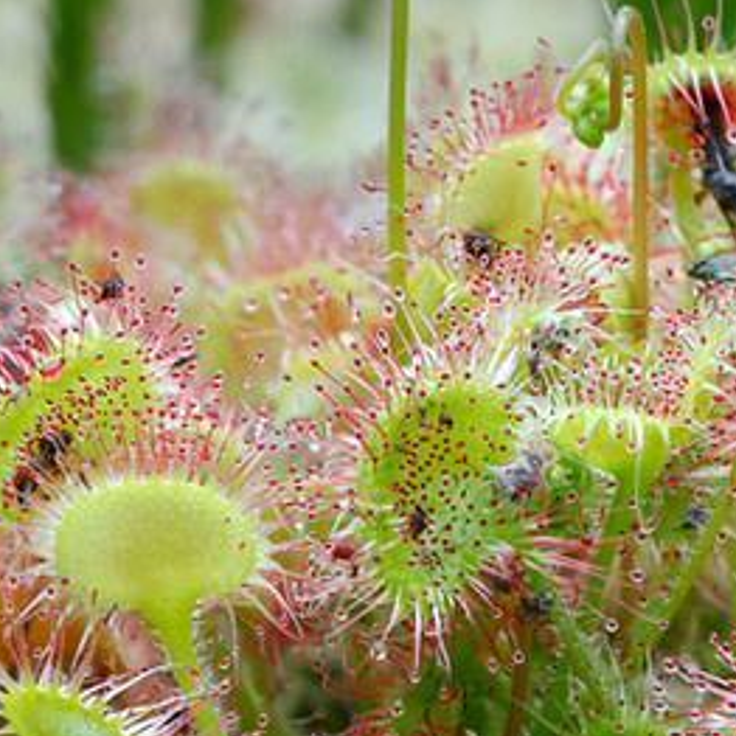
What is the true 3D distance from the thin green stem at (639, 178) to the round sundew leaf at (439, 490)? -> About 1.6 cm, straight-line.
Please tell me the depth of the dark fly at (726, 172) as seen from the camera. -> Maybe 10.0 cm.
